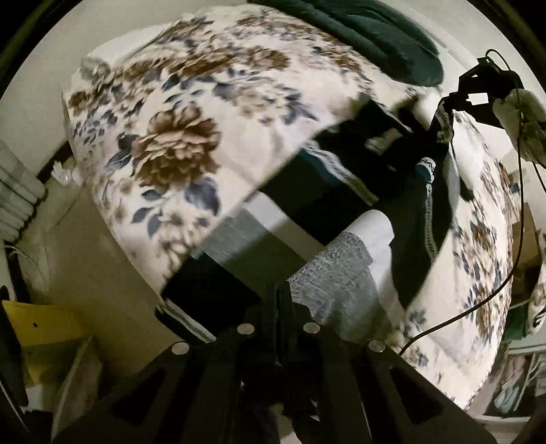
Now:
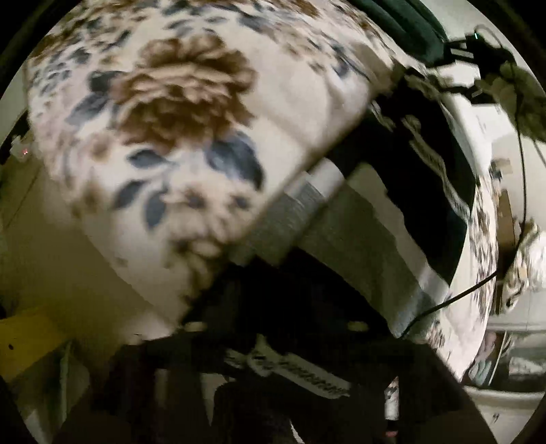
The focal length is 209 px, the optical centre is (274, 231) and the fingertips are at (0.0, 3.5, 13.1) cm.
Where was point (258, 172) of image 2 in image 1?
[216, 203]
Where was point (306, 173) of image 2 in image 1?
[244, 202]
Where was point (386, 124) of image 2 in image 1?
[320, 156]
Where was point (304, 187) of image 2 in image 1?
[241, 212]
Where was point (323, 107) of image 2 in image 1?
[267, 152]
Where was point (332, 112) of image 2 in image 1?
[273, 154]
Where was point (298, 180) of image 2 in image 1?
[238, 207]
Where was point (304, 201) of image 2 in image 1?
[241, 221]
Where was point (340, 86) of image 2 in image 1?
[283, 132]
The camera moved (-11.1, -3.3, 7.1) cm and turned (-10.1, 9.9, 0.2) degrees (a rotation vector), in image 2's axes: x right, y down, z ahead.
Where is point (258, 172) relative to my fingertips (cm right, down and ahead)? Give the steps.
Same point in image 1: (216, 203)
Lens distortion: small
With the camera's turn undone = (216, 203) rotated by (10.1, -9.9, -0.2) degrees = (171, 161)
Shift in x = 171 - 258 = -87 px
Pixels from centre = 171 - 274 = -103 px
Depth = (focal length * move right - pixels from centre * move ahead) / shift = (209 * (-11.1) - (-103) * 7.1) / (-87) = (-2319.9 - (-731.3)) / (-87) = -1588.6 / (-87) = 18.3 cm
Right of the camera = (x - centre x) * depth / focal length = (258 - 274) * 18.3 / 209 = -1.4 cm
Down from the camera = (y - centre y) * depth / focal length = (172 - 231) * 18.3 / 209 = -5.2 cm
Offset = (right, down, depth) - fingertips = (-1.4, -5.2, 18.3) - (0.0, 3.5, 13.1) = (-1.4, -8.7, 5.2) cm
Between the fingers? no
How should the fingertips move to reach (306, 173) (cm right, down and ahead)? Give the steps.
Same point in image 1: (244, 202)
Lens distortion: small
With the camera's turn undone = (244, 202) rotated by (10.1, -9.9, -0.2) degrees = (203, 161)
Shift in x = 203 - 306 = -103 px
Pixels from centre = 203 - 274 = -71 px
Depth = (focal length * move right - pixels from centre * move ahead) / shift = (209 * (-11.1) - (-71) * 7.1) / (-103) = (-2319.9 - (-504.1)) / (-103) = -1815.8 / (-103) = 17.6 cm
Right of the camera ~ 2.8 cm
Down from the camera ~ -5.1 cm
Offset = (right, down, depth) - fingertips = (2.8, -5.1, 17.6) - (0.0, 3.5, 13.1) = (2.8, -8.6, 4.5) cm
Between the fingers? no
